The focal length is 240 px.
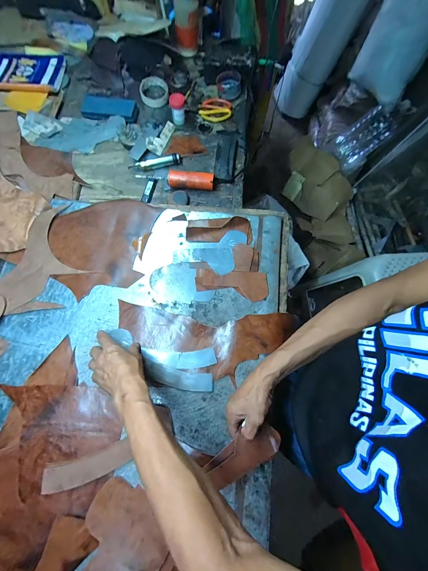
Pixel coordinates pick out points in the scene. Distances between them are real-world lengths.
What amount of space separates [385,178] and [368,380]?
1.619 metres

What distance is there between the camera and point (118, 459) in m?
0.440

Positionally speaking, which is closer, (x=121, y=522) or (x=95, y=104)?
(x=121, y=522)

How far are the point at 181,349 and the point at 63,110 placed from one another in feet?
2.647

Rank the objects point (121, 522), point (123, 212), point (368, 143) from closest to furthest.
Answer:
point (121, 522) → point (123, 212) → point (368, 143)

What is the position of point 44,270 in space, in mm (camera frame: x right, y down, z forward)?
(-387, -34, 554)

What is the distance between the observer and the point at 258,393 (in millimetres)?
396

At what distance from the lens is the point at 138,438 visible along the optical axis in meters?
0.307

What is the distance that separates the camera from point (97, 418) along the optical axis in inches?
18.23

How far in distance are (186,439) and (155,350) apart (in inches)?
6.82

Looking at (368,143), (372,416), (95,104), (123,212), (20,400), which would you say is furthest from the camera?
(368,143)

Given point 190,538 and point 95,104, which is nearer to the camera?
point 190,538

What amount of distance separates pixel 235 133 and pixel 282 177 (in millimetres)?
969

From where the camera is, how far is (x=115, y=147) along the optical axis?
26.99 inches

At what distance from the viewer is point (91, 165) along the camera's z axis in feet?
2.205

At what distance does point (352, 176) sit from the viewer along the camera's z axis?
1483 millimetres

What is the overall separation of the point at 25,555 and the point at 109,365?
33.6 centimetres

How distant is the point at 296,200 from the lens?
1542mm

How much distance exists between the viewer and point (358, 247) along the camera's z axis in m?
1.457

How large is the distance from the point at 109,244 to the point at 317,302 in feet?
4.092

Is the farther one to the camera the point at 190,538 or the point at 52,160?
the point at 52,160

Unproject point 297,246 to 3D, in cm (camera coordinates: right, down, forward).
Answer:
(38.5, -17.9, 111.7)

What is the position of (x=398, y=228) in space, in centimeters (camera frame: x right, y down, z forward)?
(110.9, -34.2, 145.7)
